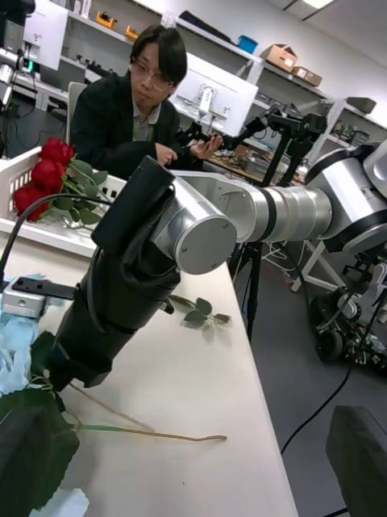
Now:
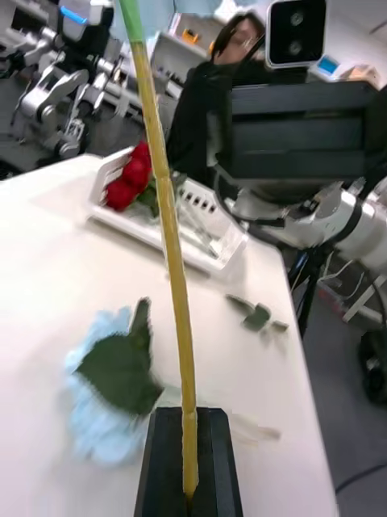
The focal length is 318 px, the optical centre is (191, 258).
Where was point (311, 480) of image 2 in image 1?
[264, 475]
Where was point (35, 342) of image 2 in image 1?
out of view
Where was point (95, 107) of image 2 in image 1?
[4, 102]
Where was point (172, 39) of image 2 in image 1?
[86, 22]
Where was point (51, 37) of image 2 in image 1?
out of view
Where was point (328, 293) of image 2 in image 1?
[275, 267]
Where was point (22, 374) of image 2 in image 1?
out of view
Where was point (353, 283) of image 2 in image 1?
[297, 254]
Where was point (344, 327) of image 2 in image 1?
[293, 297]
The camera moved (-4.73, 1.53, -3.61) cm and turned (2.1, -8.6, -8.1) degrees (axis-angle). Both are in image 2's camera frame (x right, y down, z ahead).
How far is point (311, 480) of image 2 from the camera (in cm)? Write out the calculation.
In image 1: (264, 475)
Lens distortion: small
Without the rotation = (264, 475) rotated by (-2.1, 8.6, 8.1) degrees = (284, 514)
Disparity in y = 514 - 480 = 34 px
Pixels from centre = 514 - 258 = 256 px
Depth = (focal length * move down - pixels from centre * move ahead) / disparity = (318 * 1.53 - 256 * (-3.61)) / 34 = (486.54 - (-924.16)) / 34 = 1410.7 / 34 = 41.5 cm
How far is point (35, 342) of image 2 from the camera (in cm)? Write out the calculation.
In image 1: out of view, so can't triangulate
Estimated depth: about 39.8 cm
